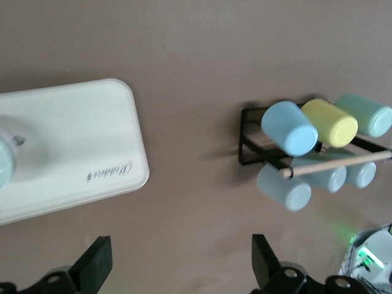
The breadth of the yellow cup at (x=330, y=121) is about 6.4 centimeters.
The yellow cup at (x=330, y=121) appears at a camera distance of 40.0 centimeters.
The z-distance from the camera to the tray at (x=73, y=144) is 42.4 centimeters.
